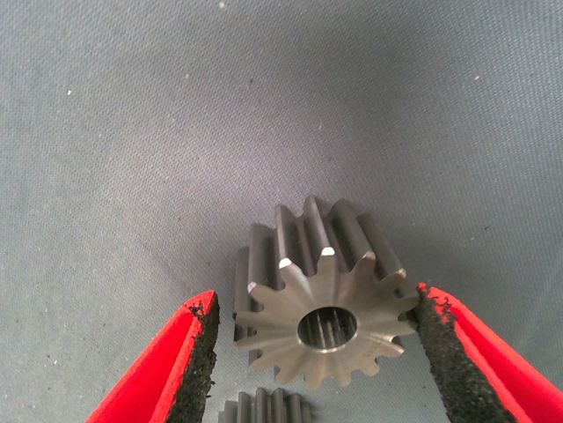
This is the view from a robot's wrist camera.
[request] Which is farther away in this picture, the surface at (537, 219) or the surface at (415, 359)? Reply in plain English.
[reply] For the surface at (537, 219) versus the surface at (415, 359), the deeper object is the surface at (415, 359).
